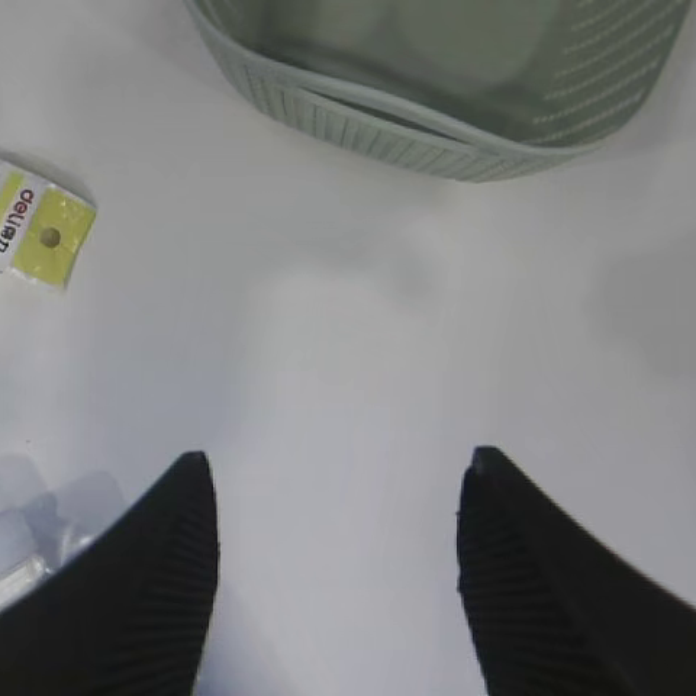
Prompt: How much reach is still needed along the approach axis to get level with the basket at (x=456, y=138)? (Unit: inches)
Response: Looks like 4.1 inches.

Prompt: What is the up/down distance the TCP must travel in the tool frame to align with the basket at (x=456, y=138)? (Unit: inches)
Response: Estimate: 1.4 inches up.

